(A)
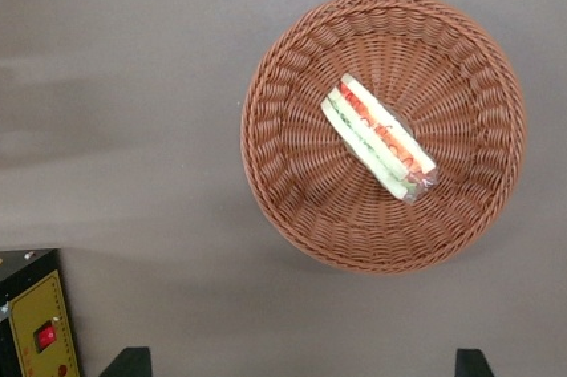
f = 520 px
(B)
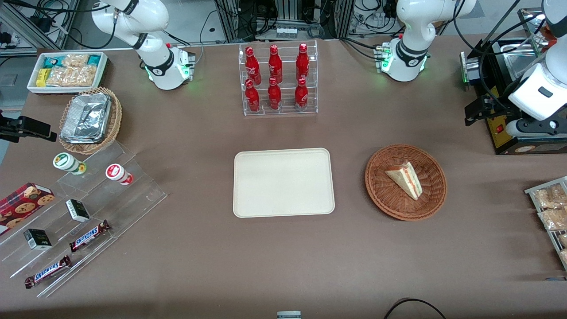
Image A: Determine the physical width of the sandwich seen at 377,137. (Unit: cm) 5.2
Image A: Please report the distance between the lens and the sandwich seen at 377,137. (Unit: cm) 49.4
